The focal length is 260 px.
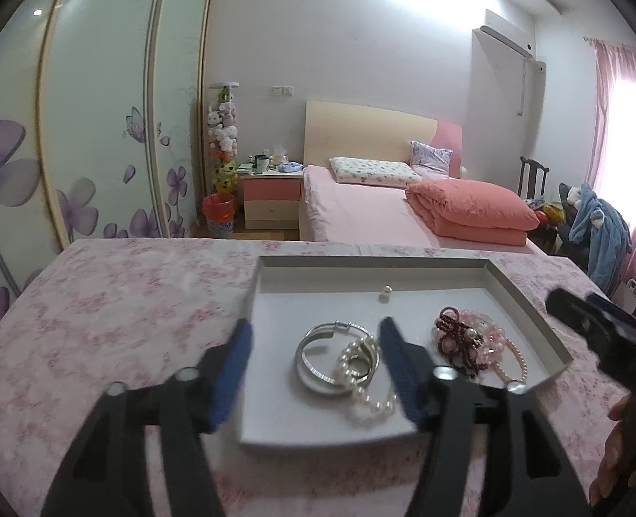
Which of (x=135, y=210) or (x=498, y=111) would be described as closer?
(x=135, y=210)

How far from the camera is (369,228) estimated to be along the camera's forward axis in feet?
3.886

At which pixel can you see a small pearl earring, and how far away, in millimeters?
(386, 295), 292 millimeters

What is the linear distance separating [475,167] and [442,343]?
2.721 meters

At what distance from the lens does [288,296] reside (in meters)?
0.284

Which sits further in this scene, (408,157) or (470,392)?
(408,157)

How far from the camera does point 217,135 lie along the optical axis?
5.720 ft

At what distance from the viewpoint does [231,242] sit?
38.0 cm

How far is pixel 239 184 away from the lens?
1955 mm

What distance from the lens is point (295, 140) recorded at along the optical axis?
2.015 m

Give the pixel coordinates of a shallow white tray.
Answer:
(275, 288)

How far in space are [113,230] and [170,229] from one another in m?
0.582

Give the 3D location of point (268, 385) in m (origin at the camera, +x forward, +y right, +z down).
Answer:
(0.187, -0.039, 0.101)

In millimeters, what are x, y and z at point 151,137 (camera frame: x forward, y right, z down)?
(1105, -916, -670)

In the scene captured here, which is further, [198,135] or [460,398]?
[198,135]

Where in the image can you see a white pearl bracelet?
(362, 390)

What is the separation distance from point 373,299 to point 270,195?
1.747 metres

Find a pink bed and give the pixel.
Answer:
(360, 212)

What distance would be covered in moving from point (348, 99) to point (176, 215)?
162.9 cm

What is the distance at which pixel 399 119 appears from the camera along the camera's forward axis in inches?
75.79

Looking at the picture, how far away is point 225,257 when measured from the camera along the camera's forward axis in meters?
0.346
